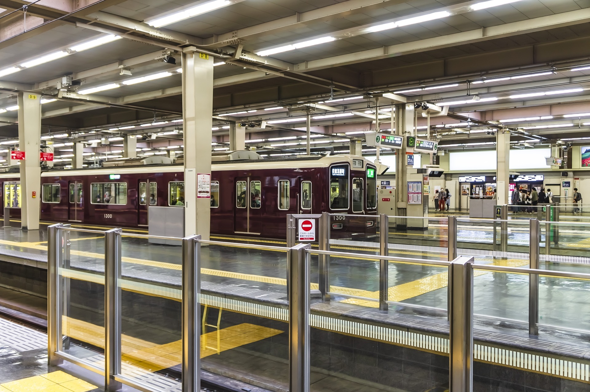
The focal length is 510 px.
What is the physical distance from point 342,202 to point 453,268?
11597mm

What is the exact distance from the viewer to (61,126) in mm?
29297

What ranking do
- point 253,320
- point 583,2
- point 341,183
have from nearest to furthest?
point 253,320, point 583,2, point 341,183

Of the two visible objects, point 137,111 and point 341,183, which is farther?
point 137,111

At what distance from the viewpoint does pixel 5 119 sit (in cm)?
2598

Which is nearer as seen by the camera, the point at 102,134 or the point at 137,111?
the point at 137,111

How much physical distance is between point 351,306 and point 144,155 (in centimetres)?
4071

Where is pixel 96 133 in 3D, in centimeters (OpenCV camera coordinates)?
(-1239, -392, 3153)

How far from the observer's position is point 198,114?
43.9ft

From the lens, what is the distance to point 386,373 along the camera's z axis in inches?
129

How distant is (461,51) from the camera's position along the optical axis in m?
14.7

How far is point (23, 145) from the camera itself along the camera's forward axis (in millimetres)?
19422

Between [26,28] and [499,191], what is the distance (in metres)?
24.4

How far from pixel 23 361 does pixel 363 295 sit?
3987 millimetres

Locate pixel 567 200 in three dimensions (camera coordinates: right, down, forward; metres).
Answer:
(19.73, 0.32, 36.56)

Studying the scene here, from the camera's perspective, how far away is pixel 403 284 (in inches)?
207

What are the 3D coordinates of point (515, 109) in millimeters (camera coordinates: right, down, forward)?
(10571, -4147, 24234)

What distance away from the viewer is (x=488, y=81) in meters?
18.0

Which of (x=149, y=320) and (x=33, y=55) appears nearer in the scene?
(x=149, y=320)

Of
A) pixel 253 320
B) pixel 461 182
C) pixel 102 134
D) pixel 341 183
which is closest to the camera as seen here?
pixel 253 320

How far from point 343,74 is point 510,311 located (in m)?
13.5

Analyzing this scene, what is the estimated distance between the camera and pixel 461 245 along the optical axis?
7.69 metres

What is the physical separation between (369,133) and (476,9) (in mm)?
7705
